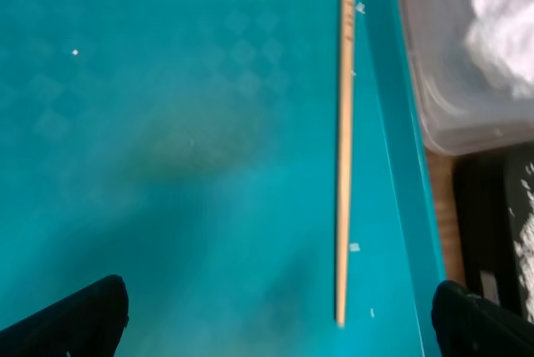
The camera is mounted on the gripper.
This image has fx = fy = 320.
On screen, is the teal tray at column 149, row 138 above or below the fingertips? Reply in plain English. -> In the shot, the teal tray at column 149, row 138 is above the fingertips.
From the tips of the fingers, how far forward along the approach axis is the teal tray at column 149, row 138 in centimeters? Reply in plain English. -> The teal tray is 8.2 cm ahead.
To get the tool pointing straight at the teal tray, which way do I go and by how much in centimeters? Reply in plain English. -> 6.5 cm to the left and 2.0 cm up, then it's aligned.
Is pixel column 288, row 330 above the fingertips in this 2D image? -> No.
